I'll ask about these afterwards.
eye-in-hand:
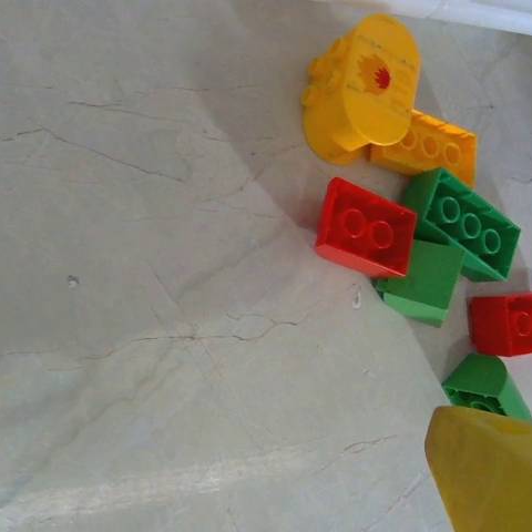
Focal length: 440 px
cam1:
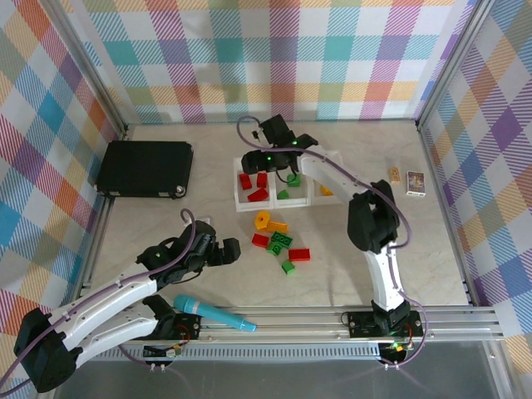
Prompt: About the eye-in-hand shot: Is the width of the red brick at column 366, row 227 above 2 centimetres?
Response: yes

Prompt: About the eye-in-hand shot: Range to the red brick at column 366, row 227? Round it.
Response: 20 centimetres.

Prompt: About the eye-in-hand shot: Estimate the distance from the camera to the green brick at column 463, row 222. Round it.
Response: That's 23 centimetres.

